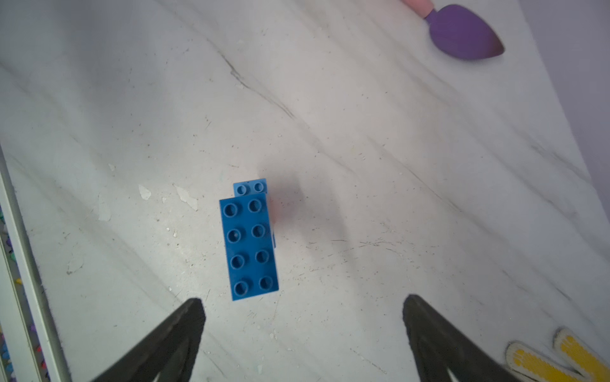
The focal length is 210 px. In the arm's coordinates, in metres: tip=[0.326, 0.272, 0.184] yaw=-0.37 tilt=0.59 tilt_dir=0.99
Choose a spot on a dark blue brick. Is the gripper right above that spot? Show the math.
Dark blue brick: pixel (248, 246)
Spot straight below the gripper: (283, 248)
Gap right in the image ~ -0.030 m
Gap up in the image ~ 0.019 m
Image right, in the arm's axes = (cos(yaw), sin(yaw)) = (cos(-0.37), sin(-0.37)) = (0.932, -0.362)
Image up, in the arm's axes = (-sin(yaw), cos(yaw)) = (0.362, 0.932)
Move = gap right * image right + gap up * image up = -0.030 * (0.932, -0.362) + 0.019 * (0.362, 0.932) = (-0.021, 0.029) m
Target = tip + move = (0.326, 0.272) + (-0.021, 0.029) = (0.305, 0.301) m
Distance to move = sqrt((-0.021)**2 + 0.029**2) = 0.036 m
Lined up (within 0.02 m)? 0.036 >= 0.02, so no
